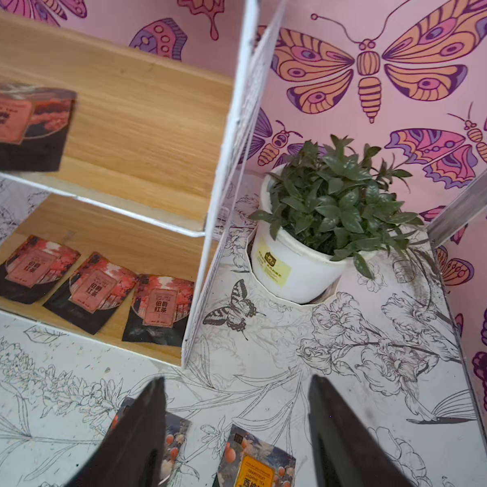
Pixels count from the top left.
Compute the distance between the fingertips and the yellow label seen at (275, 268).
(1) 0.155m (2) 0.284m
(2) 0.284m
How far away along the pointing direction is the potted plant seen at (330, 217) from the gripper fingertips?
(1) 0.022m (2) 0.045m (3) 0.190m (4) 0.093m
(3) 0.190m
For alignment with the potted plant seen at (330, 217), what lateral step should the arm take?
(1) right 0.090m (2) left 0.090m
(1) right 0.090m
